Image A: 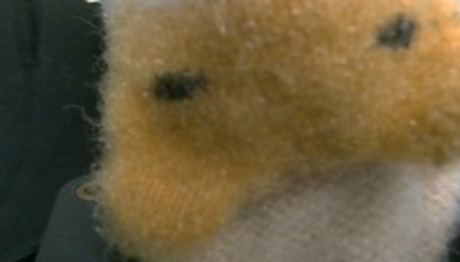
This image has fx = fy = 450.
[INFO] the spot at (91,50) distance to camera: 15.4cm
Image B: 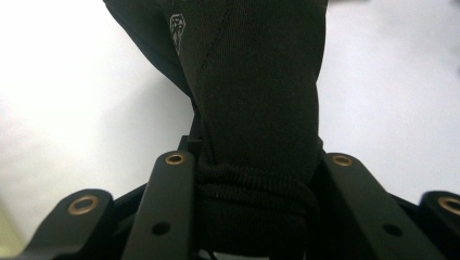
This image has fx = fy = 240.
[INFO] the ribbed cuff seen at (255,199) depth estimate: 6.7cm
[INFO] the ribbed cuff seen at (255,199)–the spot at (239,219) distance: 0.7cm
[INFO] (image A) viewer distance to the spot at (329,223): 6.2cm
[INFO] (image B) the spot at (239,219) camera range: 6.6cm
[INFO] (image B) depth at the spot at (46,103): 18.6cm
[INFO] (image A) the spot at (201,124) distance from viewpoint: 6.1cm
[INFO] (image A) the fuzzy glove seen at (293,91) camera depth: 5.8cm
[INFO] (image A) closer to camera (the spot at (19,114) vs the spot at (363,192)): the spot at (363,192)
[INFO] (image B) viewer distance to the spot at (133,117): 18.2cm
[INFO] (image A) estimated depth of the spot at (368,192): 6.2cm
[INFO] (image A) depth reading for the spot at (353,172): 6.2cm
